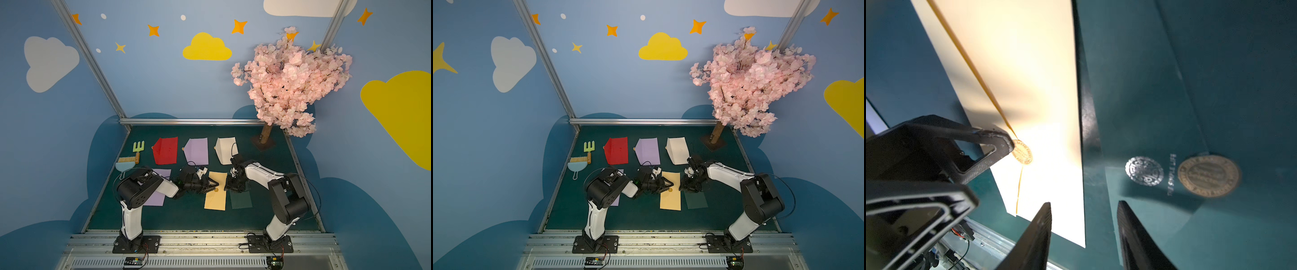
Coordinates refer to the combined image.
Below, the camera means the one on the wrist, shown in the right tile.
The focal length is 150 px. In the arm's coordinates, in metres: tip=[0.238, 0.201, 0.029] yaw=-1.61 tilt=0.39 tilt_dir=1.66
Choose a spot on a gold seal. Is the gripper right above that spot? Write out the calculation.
Gold seal: at (1021, 151)
Going straight down, the gripper lands at: (1094, 184)
Offset right in the image ≈ -0.066 m
Offset up in the image ≈ 0.009 m
Image right, in the arm's axes = (cos(yaw), sin(yaw)) = (cos(-1.61), sin(-1.61)) = (-0.039, -0.999)
Image up, in the arm's axes = (-sin(yaw), cos(yaw)) = (0.999, -0.039)
Move = offset right × image right + offset up × image up = -0.066 × (-0.039, -0.999) + 0.009 × (0.999, -0.039) = (0.012, 0.066) m
Target = tip + move = (0.238, 0.201) + (0.012, 0.066) = (0.250, 0.267) m
Distance to move = √(0.012² + 0.066²) = 0.067 m
Lined up (within 0.02 m)? 0.067 ≥ 0.02, so no
